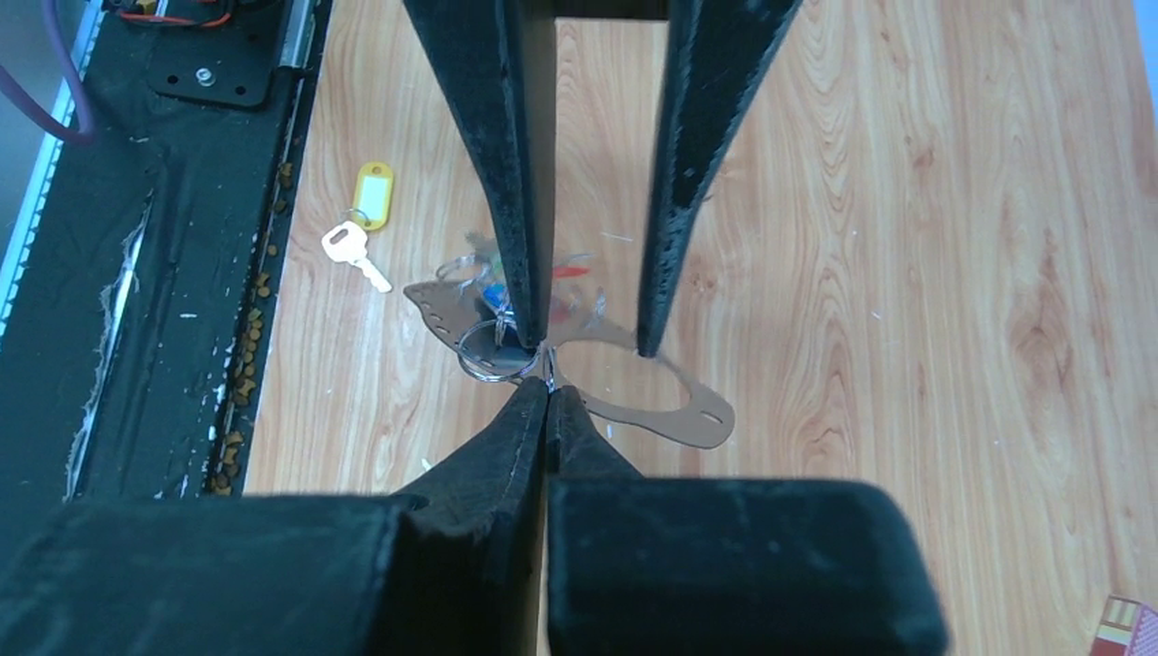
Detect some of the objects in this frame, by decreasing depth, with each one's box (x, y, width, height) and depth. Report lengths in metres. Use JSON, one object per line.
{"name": "yellow key tag", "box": [352, 161, 41, 70], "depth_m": 0.382}
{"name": "silver key", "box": [321, 221, 71, 71], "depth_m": 0.370}

